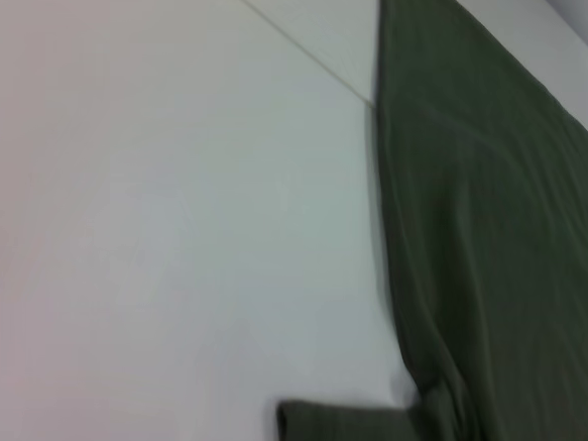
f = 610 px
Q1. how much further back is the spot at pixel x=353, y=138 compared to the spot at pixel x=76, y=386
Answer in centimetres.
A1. approximately 17.2 cm

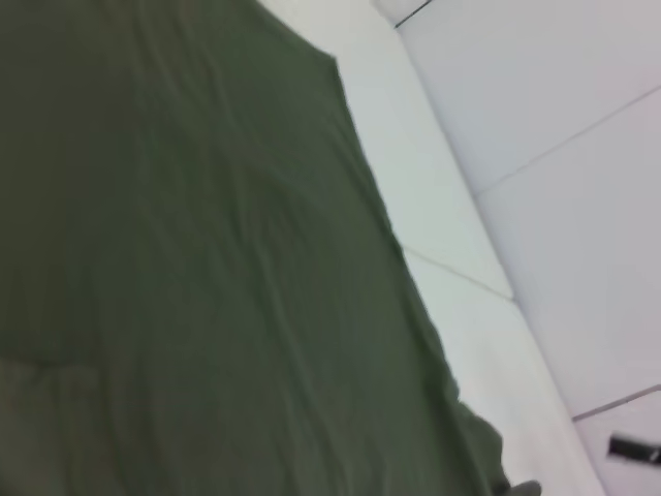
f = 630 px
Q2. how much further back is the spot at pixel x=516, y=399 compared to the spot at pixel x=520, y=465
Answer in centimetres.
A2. approximately 9.9 cm

